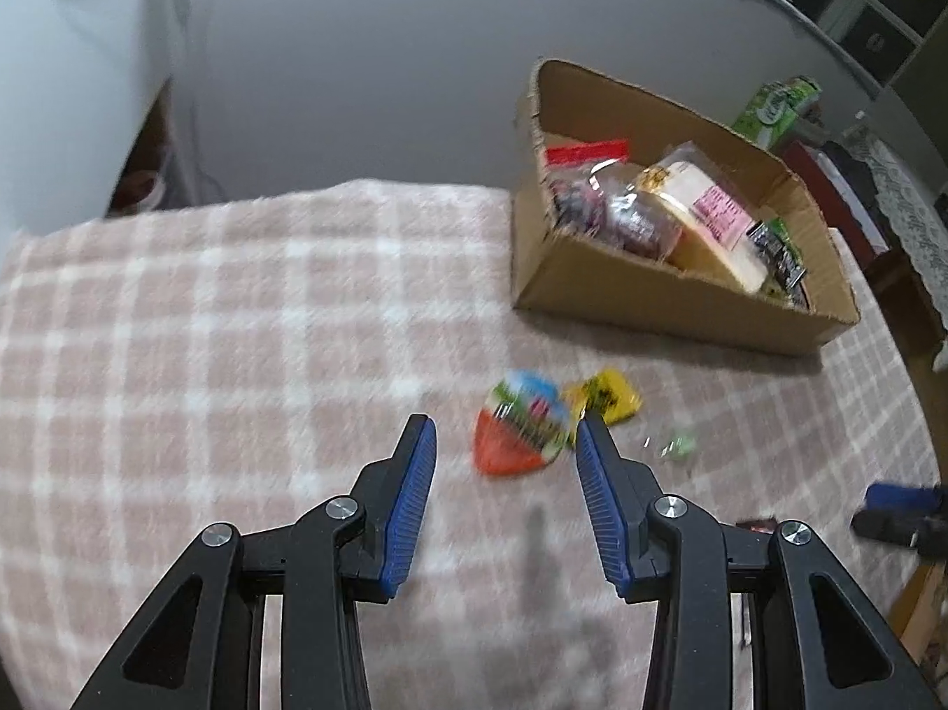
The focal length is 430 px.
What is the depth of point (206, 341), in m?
0.162
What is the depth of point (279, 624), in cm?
11.8
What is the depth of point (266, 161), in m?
0.619
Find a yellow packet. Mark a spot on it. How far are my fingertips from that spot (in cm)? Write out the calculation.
Where the fingertips would meet: at (506, 426), depth ≈ 13.1 cm
Yellow packet: at (605, 391), depth ≈ 20.7 cm
Forward = object depth - fingertip depth = 20.7 - 13.1 = 7.6 cm
Right of the fingertips ≈ 4.9 cm
Down from the fingertips ≈ 0.3 cm
Distance = sqrt(forward^2 + right^2 + down^2) = sqrt(7.6^2 + 4.9^2 + 0.3^2) = 9.0 cm
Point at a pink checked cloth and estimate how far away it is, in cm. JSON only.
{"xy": [189, 369], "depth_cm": 15.4}
